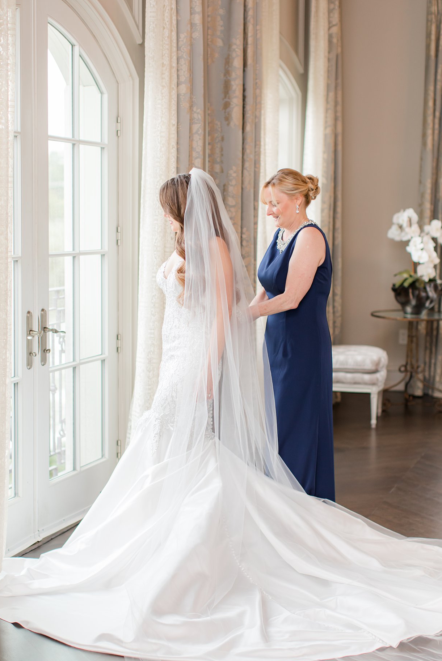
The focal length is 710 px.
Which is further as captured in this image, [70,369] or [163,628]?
[70,369]

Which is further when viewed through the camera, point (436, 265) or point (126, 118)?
point (436, 265)

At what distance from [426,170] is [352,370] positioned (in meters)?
2.18

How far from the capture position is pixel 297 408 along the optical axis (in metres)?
3.24

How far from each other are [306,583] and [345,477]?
182cm

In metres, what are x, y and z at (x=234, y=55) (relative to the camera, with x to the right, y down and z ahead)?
(0.08, -1.63, 4.18)

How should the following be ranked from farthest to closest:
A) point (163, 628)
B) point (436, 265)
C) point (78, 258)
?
point (436, 265) > point (78, 258) > point (163, 628)

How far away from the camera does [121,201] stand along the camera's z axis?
12.6ft

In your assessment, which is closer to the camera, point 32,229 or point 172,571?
point 172,571

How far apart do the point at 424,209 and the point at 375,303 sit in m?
1.01

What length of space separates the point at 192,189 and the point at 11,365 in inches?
40.5

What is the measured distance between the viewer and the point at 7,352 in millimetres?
2643

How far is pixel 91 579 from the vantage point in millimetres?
2659

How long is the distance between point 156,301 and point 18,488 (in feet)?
3.75

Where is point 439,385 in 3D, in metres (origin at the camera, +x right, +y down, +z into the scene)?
(2.06, 0.52, 6.74)

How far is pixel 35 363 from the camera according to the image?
3280 mm

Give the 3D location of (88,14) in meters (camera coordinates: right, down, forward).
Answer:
(-0.65, -1.56, 3.46)

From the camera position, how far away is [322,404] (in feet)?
10.7

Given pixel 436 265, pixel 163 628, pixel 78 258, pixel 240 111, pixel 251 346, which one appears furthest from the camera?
pixel 436 265

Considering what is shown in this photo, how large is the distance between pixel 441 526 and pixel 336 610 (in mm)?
1281

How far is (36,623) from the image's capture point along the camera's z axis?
8.29 feet

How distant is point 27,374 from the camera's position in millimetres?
3234

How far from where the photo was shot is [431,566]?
114 inches
